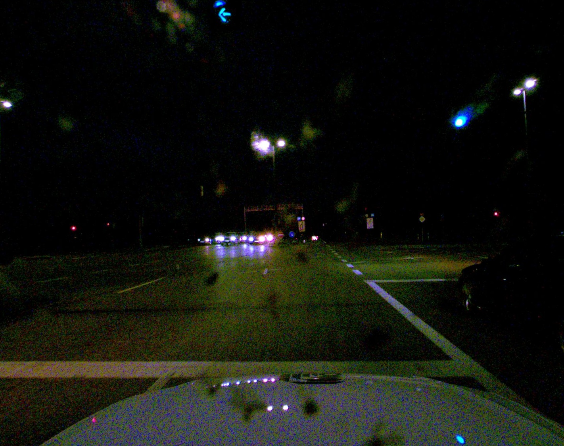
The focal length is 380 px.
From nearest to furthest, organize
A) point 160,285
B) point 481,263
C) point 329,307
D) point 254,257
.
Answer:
1. point 481,263
2. point 329,307
3. point 160,285
4. point 254,257

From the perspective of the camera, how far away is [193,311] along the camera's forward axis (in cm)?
774

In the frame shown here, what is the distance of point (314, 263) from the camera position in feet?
61.7

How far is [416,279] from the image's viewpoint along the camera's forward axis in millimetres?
11556

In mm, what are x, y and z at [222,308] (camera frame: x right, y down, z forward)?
(-1208, 1729, 7997)

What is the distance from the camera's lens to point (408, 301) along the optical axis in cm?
803

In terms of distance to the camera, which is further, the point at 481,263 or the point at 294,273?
the point at 294,273

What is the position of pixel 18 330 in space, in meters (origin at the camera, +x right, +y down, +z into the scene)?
(-4.31, 1.75, 6.58)

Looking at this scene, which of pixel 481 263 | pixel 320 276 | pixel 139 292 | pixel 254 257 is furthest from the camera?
pixel 254 257

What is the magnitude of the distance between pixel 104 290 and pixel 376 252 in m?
19.1

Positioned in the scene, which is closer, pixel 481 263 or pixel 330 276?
pixel 481 263

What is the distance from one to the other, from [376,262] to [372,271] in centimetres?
390

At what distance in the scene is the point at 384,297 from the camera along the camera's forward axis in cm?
857

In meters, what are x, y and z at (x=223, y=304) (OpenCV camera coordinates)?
(-1.25, 1.74, 8.31)

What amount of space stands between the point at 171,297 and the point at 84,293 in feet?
9.46

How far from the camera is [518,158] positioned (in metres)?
52.6

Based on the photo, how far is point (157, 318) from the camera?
7249mm

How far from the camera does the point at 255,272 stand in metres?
15.0

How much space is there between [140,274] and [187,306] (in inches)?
330

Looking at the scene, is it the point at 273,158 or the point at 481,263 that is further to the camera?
the point at 273,158

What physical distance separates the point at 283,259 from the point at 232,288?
11.7 metres

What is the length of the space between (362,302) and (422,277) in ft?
15.5

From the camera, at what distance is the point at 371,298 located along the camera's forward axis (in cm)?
845
